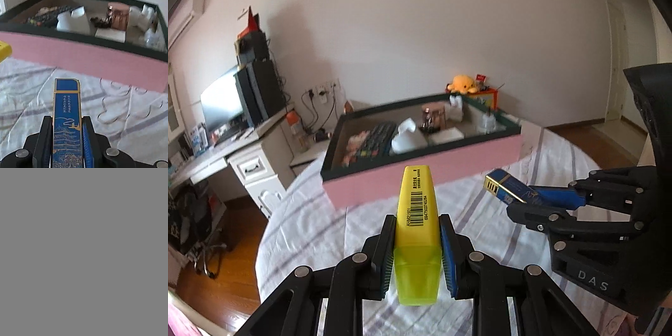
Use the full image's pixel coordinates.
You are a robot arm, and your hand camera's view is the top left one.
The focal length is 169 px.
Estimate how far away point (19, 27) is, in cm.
22.5
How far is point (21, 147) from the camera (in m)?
0.150
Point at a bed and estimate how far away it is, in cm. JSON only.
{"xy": [164, 138], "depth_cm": 14.7}
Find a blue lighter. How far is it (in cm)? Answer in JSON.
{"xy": [67, 130], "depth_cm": 10.4}
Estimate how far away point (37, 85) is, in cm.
21.4
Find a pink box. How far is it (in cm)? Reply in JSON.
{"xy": [96, 53], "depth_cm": 20.2}
